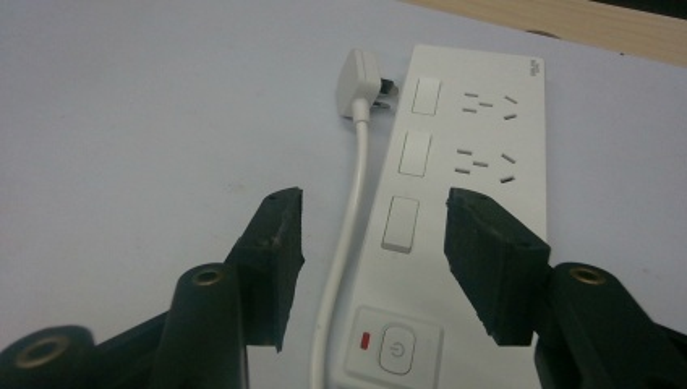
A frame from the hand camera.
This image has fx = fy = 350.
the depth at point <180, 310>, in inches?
The camera is 2.4 inches from point <180, 310>.
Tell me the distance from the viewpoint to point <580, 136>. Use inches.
Depth: 8.9 inches.
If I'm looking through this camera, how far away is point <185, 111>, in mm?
Point <185, 111> sits about 264 millimeters away.
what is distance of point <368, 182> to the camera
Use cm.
22.0 centimeters.
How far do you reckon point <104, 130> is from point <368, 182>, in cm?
Straight line: 20.1 centimeters.
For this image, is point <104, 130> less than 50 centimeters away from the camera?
Yes.
